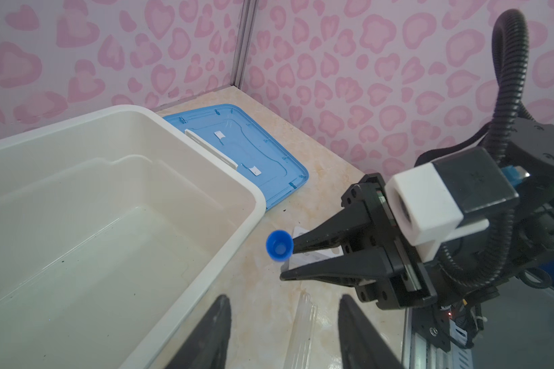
With +z pointing forward from the camera, does the blue lid @ (x=222, y=124) have the lesser z coordinate compared with the blue cap @ (x=278, y=241)? -> No.
If you swept your eyes up from the bottom edge of the picture, which of the blue lid @ (x=222, y=124) or the blue cap @ (x=278, y=241) would you come to first? -> The blue cap.
If this photo were printed on thin paper and viewed from the front, which side would the white bin @ (x=112, y=217) be on, left or right? -> Left.
